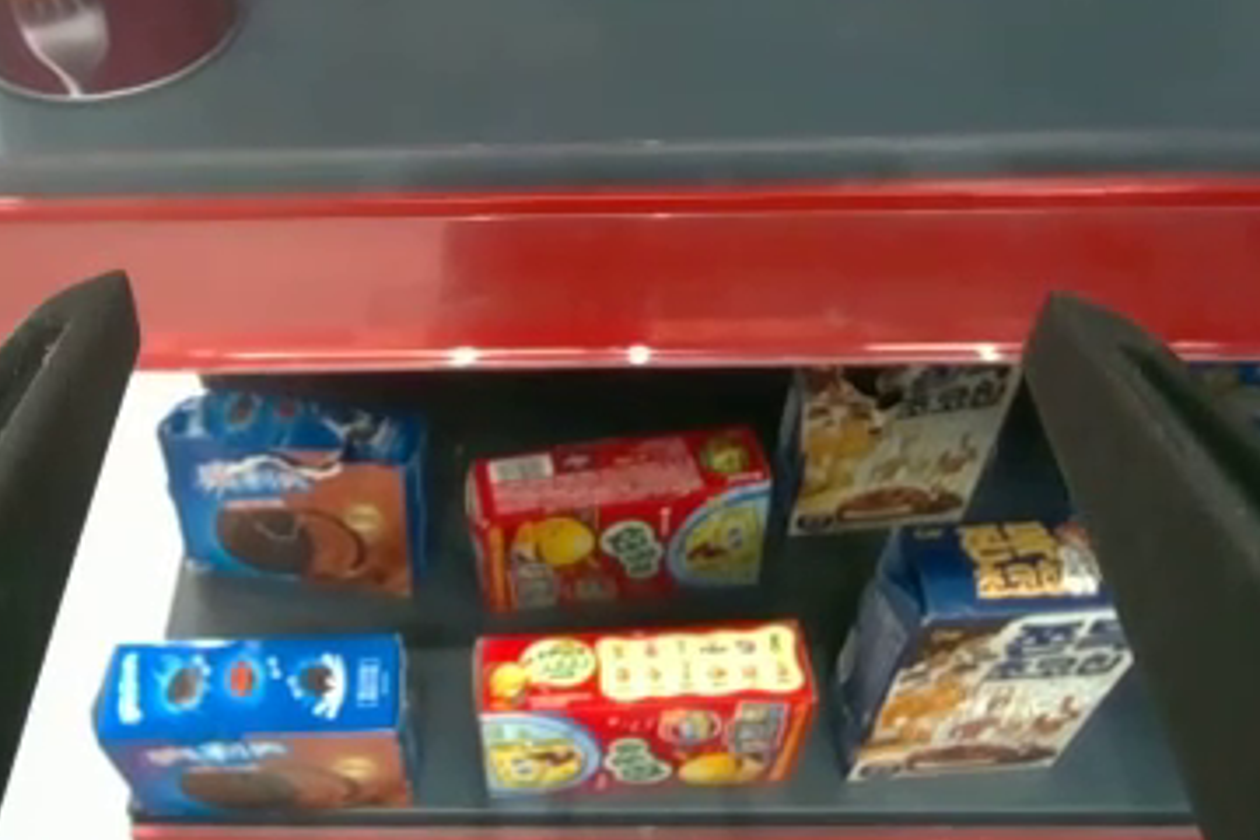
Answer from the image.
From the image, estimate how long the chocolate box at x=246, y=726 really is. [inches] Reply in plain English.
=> Measured along its longest side, the chocolate box at x=246, y=726 is about 4.9 in.
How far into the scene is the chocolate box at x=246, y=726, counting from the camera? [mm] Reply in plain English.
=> The z-distance from the camera to the chocolate box at x=246, y=726 is 472 mm.
